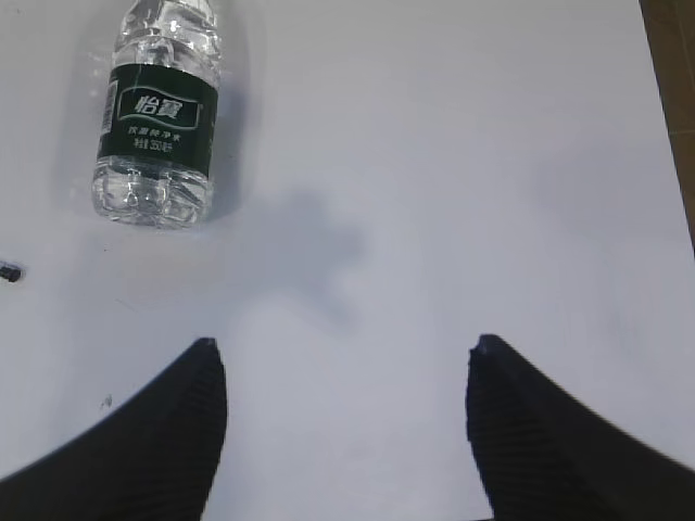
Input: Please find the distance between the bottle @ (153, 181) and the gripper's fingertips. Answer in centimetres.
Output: Approx. 20.9 centimetres
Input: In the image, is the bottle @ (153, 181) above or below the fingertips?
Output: Above
